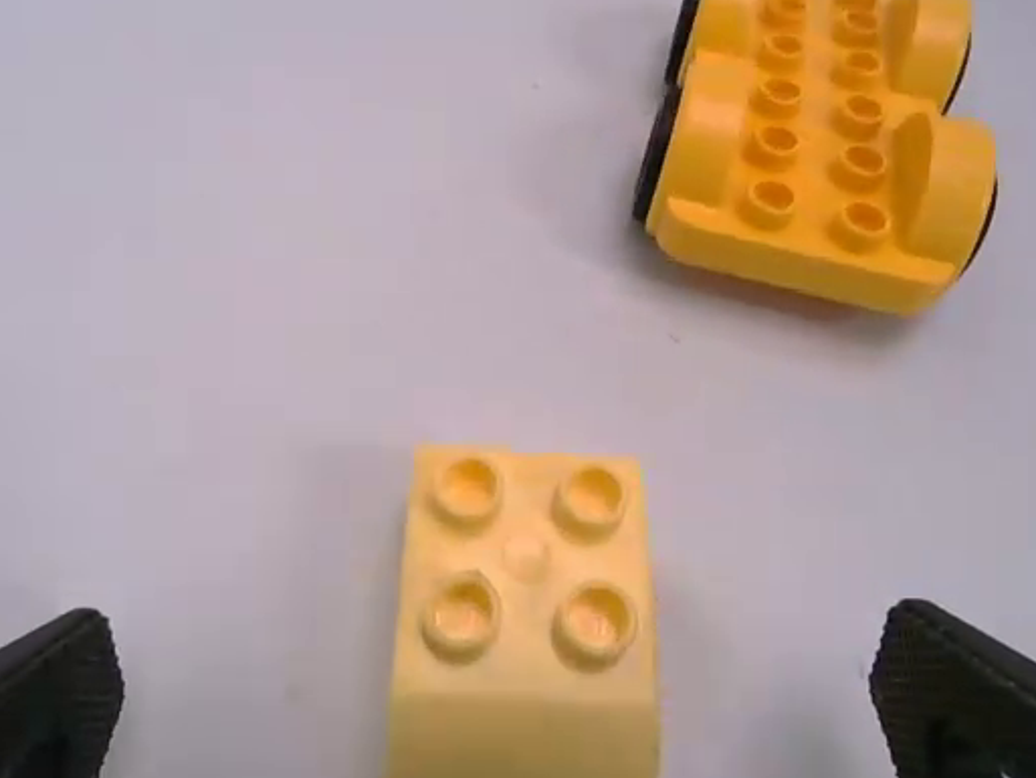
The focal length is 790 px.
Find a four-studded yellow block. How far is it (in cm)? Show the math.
Pixel: (526, 653)
Edge pixels: (396, 642), (655, 656)
Apparent size = sqrt((655 - 396)^2 + (656 - 642)^2) = 259 px
True size: about 3.0 cm
Distance from the camera = focal length * true size / apparent size = 790 * 3.0 / 259 = 9.2 cm
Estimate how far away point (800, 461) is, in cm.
13.5
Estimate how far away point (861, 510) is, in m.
0.131
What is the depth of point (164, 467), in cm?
12.5
